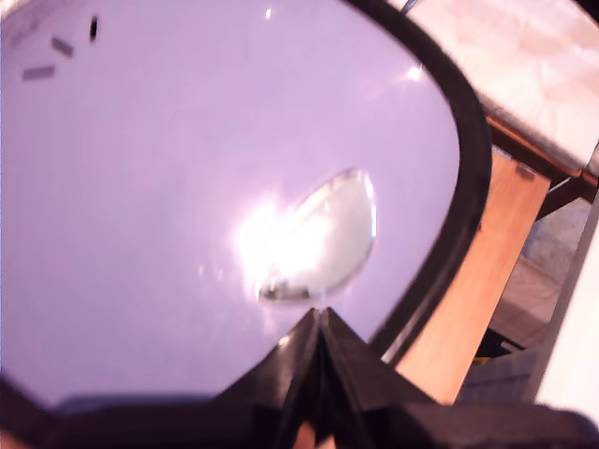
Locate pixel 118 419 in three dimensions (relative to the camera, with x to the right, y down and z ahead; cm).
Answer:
(-2.5, 2.6, 5.7)

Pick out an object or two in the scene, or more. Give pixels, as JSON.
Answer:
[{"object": "oval silver inset", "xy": [323, 235]}]

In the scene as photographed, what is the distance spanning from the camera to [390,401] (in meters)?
0.078

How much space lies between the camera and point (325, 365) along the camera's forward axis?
0.117m

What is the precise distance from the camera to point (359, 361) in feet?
0.312

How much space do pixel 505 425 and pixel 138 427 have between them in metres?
0.047

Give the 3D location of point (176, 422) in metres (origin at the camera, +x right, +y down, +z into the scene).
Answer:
(-0.016, 0.026, 0.056)

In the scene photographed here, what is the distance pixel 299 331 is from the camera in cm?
11.3

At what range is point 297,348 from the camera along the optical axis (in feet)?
0.337

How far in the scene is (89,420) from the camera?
0.186ft

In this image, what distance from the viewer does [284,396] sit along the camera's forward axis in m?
0.082

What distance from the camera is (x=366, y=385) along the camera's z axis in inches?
3.35
